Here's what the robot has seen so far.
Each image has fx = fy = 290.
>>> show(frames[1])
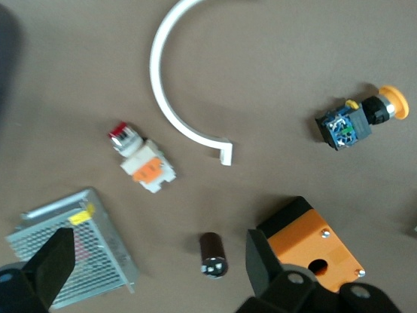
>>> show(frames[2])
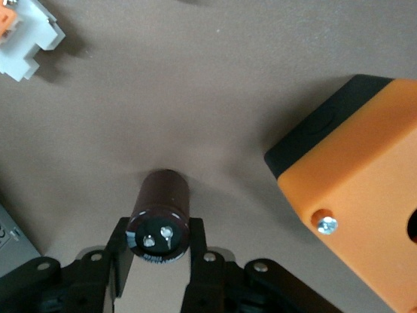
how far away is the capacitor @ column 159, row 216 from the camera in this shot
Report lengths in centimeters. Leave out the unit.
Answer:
13.0
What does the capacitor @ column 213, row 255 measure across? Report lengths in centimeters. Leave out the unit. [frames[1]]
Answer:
2.6
